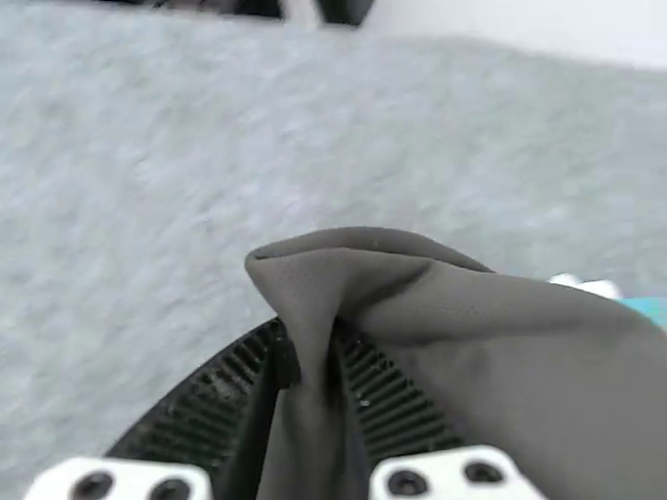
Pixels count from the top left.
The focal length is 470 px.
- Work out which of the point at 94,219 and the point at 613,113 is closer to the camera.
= point at 94,219
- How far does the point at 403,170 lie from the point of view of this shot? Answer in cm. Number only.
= 31.2
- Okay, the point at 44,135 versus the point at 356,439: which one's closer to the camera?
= point at 356,439
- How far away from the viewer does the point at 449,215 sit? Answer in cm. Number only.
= 31.1
